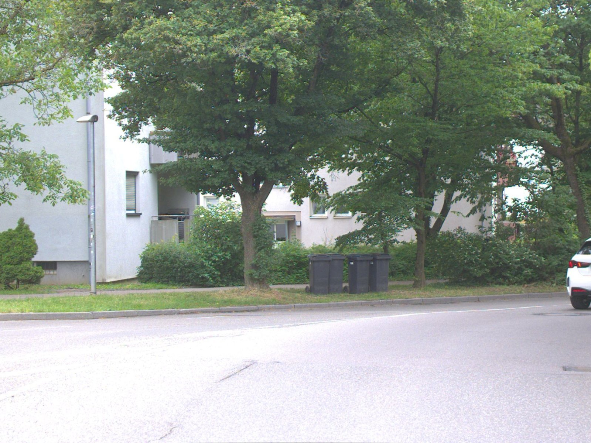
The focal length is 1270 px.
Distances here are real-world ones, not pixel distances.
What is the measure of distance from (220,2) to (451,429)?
1572 cm

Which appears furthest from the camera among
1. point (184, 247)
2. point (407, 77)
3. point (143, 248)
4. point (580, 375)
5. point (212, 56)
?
point (143, 248)

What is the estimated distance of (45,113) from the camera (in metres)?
38.1

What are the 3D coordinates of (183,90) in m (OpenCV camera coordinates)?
(-2.40, -2.79, 27.07)

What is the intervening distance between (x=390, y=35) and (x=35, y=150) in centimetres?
1399

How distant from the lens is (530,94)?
103 ft

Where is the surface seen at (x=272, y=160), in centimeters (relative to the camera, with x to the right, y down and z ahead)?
(-46, -124, 2609)

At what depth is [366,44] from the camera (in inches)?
1166

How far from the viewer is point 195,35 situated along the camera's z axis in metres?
22.8

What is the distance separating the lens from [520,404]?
10.7m

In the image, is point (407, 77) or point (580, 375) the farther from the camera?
point (407, 77)

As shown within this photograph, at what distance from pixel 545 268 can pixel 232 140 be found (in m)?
11.1

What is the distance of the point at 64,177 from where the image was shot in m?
31.4

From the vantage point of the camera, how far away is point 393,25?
81.9ft

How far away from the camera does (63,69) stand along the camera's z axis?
31206 mm

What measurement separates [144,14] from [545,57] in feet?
47.0

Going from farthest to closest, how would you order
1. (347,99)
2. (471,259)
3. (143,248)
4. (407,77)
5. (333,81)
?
(143,248), (471,259), (407,77), (333,81), (347,99)

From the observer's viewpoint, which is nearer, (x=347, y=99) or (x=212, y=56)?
(x=212, y=56)

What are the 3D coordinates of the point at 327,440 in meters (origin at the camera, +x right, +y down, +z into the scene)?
(0.22, 1.47, 8.54)

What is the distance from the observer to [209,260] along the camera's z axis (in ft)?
121

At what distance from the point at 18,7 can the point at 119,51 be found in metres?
7.52

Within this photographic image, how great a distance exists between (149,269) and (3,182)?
5.20m

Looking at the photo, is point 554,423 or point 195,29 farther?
point 195,29
